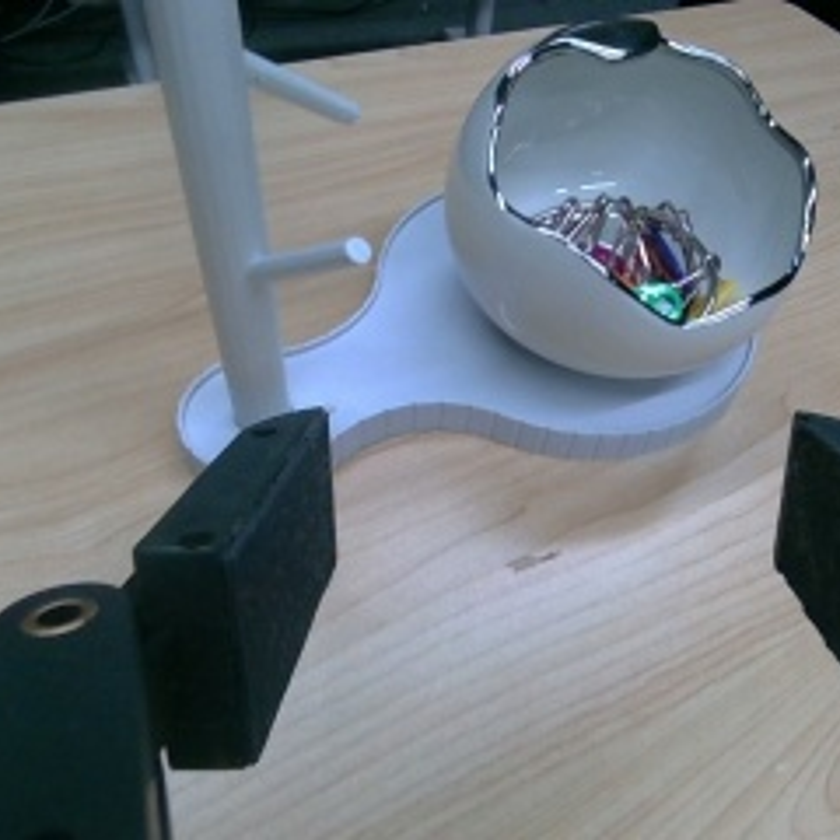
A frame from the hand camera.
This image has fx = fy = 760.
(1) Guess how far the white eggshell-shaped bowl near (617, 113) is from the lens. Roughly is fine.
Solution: Around 32 cm.
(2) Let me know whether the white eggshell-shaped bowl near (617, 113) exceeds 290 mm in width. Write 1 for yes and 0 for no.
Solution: 0
